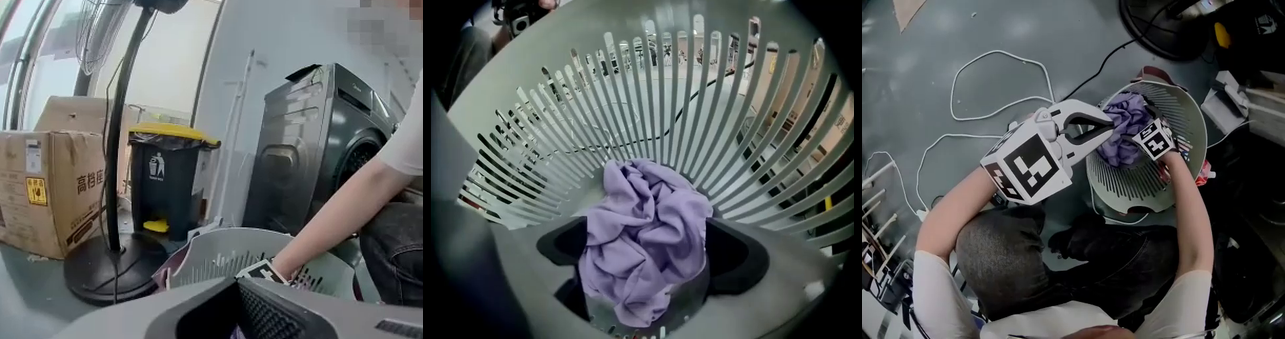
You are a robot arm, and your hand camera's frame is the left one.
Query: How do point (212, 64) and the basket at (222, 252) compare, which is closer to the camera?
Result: The basket at (222, 252).
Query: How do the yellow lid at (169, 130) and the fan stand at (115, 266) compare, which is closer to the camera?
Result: The fan stand.
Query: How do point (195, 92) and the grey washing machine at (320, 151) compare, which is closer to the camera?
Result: The grey washing machine at (320, 151).
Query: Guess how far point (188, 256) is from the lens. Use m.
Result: 0.263 meters.
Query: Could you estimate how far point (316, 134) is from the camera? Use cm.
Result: 43.7 centimeters.
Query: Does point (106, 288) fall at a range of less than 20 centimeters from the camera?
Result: No.
